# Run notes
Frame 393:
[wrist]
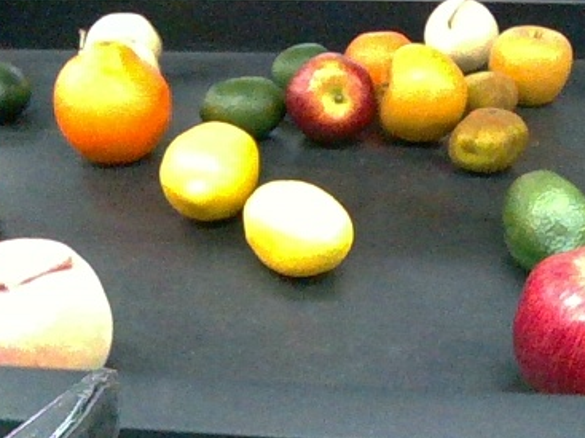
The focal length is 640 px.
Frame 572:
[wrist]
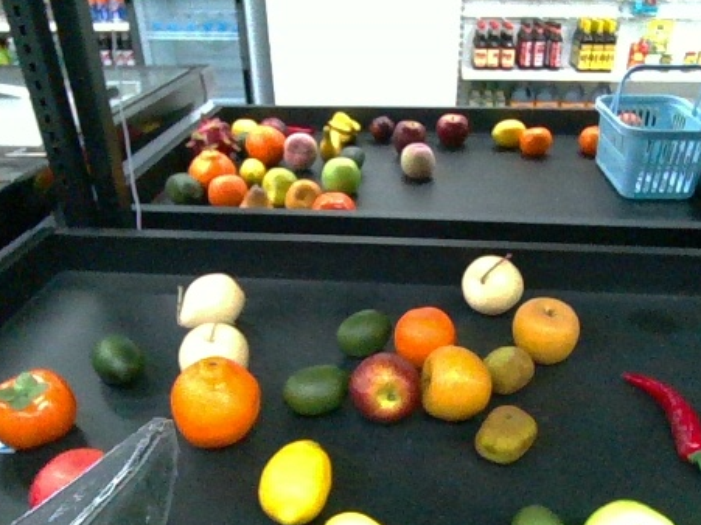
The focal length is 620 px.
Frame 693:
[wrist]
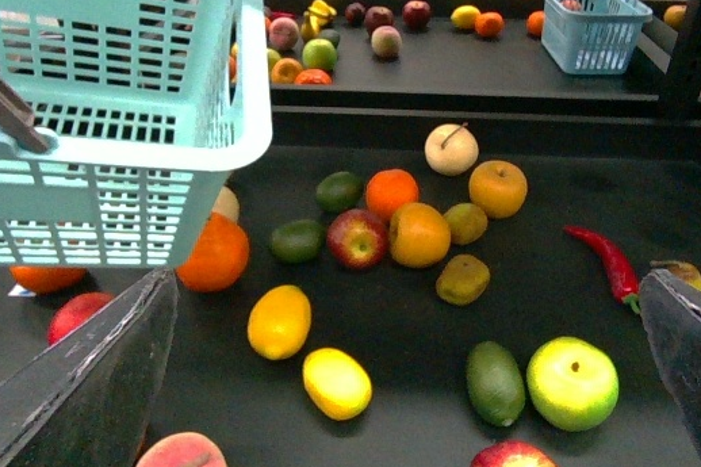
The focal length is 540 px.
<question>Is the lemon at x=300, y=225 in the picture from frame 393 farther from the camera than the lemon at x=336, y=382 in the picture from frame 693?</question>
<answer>No</answer>
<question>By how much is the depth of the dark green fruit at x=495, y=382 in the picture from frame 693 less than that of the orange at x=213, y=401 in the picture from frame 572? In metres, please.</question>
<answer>0.127 metres</answer>
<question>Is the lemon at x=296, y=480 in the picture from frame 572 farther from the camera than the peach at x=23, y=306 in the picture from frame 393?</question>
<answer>Yes</answer>
